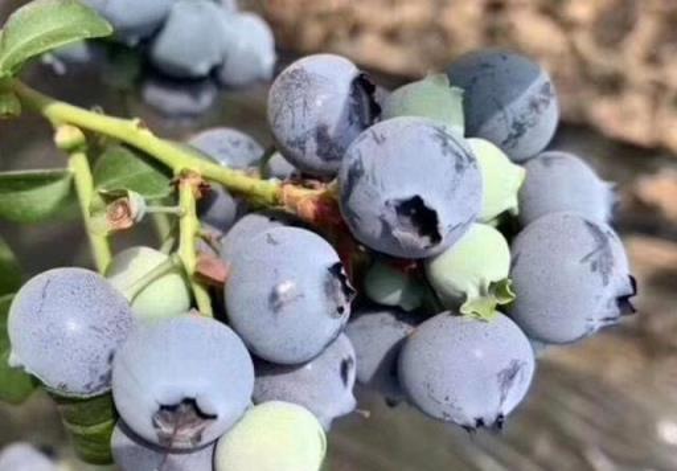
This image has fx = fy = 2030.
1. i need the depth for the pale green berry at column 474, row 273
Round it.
0.23 metres
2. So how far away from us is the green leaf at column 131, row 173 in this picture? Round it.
0.26 metres
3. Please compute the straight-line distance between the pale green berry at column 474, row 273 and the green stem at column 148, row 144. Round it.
0.05 metres
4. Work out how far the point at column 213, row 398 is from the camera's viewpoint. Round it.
0.22 metres
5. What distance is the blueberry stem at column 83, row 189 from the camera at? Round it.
0.26 metres
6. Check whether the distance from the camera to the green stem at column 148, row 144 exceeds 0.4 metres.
No
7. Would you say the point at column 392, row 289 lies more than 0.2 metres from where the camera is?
Yes
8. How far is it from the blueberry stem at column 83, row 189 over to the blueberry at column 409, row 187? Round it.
0.06 metres
